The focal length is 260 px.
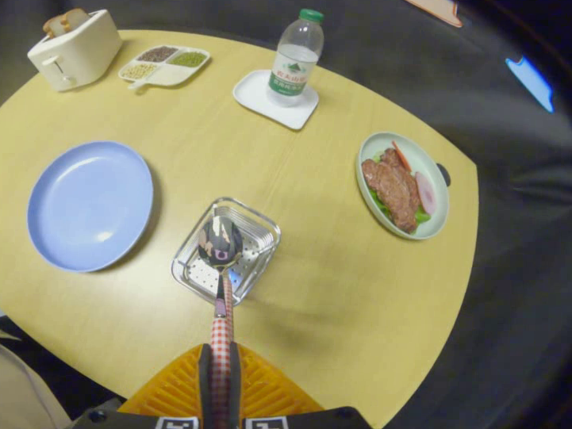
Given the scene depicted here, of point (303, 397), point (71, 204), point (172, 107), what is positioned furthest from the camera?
point (172, 107)

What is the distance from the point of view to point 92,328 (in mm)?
244

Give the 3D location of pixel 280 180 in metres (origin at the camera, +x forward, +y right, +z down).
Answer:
(0.380, -0.007, -0.057)

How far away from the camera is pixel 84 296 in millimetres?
256

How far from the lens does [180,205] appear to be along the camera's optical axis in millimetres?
332

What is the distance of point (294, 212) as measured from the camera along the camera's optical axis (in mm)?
368

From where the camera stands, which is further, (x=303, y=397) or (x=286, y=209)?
(x=286, y=209)

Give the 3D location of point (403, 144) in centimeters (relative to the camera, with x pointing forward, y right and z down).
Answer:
(44.5, 23.0, -15.5)

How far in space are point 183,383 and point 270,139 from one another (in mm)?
386

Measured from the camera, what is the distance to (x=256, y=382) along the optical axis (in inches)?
3.61

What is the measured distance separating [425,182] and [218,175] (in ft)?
1.19

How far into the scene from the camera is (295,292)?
0.33m

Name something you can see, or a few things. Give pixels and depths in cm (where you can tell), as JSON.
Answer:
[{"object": "cream toaster", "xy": [75, 48]}, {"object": "holder", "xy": [258, 227]}, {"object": "bottle", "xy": [296, 56], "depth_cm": 31.2}, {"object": "yellow table", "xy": [328, 299], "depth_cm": 34.0}, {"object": "spoon", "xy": [220, 256]}, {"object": "divided dish", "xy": [164, 66], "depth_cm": 39.4}]

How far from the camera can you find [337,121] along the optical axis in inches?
17.64

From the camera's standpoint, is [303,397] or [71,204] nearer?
[303,397]

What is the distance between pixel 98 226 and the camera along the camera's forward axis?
288 millimetres

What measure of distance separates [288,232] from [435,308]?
312mm

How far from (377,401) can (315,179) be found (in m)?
0.43
